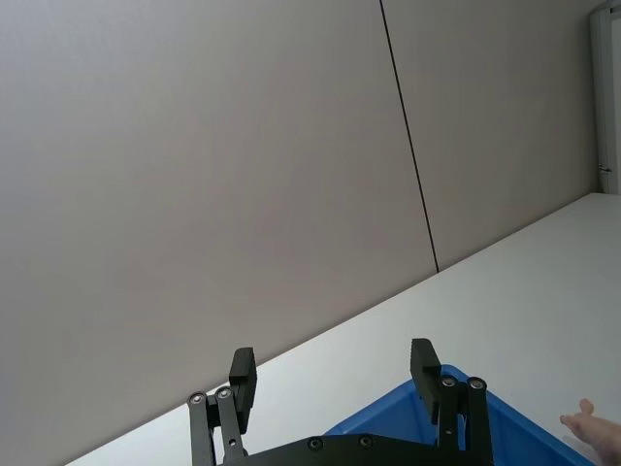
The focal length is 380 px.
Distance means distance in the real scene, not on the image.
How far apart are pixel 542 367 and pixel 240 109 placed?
47.8 cm

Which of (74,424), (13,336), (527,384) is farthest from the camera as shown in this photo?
(74,424)

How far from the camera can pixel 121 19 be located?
17.31 inches

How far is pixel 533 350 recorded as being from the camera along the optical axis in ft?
1.461

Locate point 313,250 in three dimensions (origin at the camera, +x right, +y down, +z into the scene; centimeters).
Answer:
(0.3, 3.6, 58.6)

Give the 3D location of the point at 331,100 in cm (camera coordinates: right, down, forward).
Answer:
(2.8, -18.4, 55.6)

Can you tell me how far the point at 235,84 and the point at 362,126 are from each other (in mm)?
198

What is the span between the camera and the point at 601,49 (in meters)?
0.714

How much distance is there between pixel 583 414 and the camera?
0.318m

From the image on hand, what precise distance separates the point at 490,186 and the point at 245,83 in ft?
1.562

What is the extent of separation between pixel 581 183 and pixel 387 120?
500mm

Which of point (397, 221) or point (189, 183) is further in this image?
point (397, 221)

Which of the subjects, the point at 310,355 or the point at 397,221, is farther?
the point at 397,221

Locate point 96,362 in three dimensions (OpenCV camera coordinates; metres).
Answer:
(-0.279, 0.175, 0.490)

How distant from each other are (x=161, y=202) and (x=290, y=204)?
17.6 cm

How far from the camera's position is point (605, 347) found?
1.379ft

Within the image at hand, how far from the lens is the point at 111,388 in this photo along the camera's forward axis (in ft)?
1.647

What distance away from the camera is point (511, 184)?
2.373 ft

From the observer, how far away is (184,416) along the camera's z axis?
0.507 metres

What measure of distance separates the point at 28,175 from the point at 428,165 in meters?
0.560

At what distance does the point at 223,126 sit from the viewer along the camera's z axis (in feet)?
1.653

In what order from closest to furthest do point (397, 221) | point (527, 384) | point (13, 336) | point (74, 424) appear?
point (527, 384), point (13, 336), point (74, 424), point (397, 221)

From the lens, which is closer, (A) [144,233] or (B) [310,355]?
(A) [144,233]
